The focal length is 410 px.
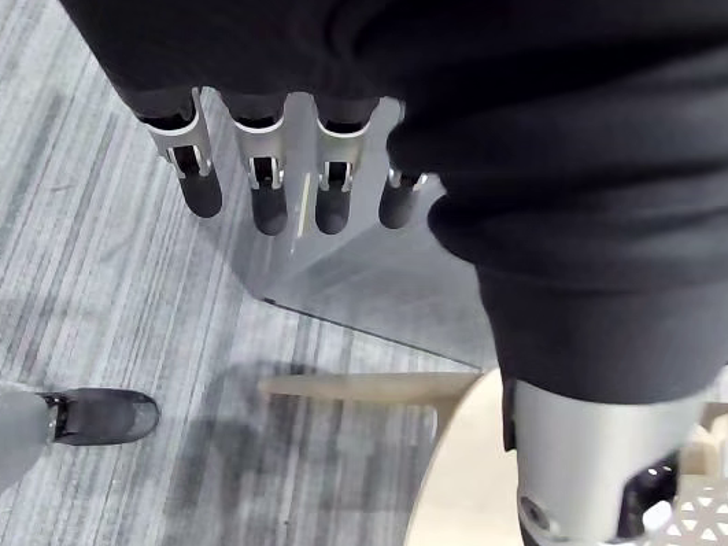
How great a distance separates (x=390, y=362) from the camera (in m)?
0.75

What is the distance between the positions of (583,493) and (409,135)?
3.03 inches

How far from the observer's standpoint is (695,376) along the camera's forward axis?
6.7 cm

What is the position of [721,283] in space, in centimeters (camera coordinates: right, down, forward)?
(4.8, 0.1, 5.7)

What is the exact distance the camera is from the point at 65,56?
594 millimetres

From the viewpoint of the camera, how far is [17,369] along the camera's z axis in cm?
48.8

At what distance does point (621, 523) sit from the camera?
84mm

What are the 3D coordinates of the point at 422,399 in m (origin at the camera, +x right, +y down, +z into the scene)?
(0.043, 0.094, 0.305)

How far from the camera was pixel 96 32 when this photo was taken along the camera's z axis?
0.217 feet

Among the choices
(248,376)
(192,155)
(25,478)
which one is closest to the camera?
(192,155)

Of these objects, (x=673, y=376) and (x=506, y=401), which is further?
(x=506, y=401)

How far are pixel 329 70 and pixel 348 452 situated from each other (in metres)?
0.69

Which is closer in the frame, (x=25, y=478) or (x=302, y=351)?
(x=25, y=478)

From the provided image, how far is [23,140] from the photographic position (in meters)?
0.55

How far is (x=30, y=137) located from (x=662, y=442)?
72.1 centimetres

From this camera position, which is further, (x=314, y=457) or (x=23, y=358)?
(x=314, y=457)

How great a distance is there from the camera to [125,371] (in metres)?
0.54

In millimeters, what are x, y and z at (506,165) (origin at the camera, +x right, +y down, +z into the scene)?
(18, -14, 54)

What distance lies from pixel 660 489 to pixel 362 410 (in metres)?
0.65

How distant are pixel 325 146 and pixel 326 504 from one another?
2.106 ft

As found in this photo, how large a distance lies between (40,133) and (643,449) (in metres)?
0.72

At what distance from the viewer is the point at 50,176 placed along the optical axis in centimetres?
55.0

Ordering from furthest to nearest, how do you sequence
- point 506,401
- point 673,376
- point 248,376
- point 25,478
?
point 248,376
point 25,478
point 506,401
point 673,376
